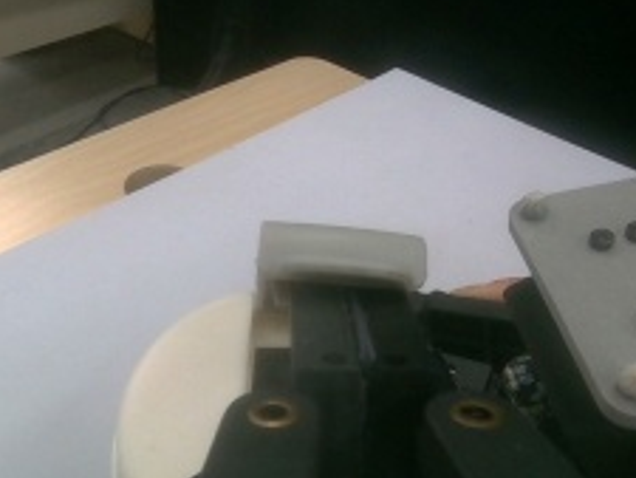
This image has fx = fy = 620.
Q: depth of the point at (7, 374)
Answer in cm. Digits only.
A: 26.5
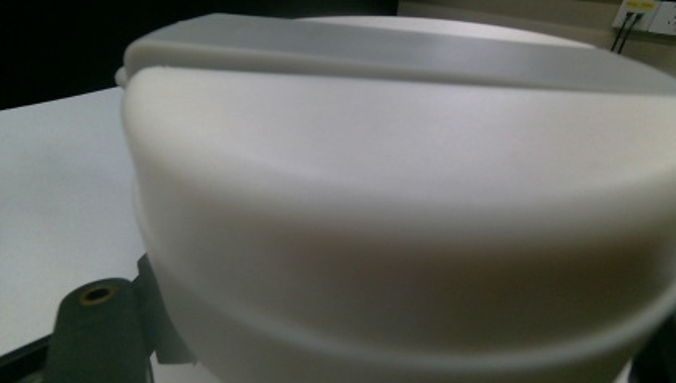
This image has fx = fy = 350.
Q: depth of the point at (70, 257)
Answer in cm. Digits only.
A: 18.0
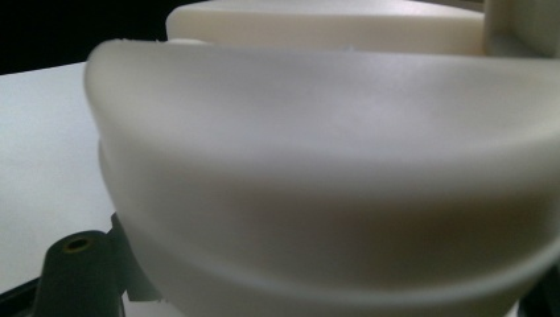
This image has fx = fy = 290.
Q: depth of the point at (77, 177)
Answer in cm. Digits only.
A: 19.1
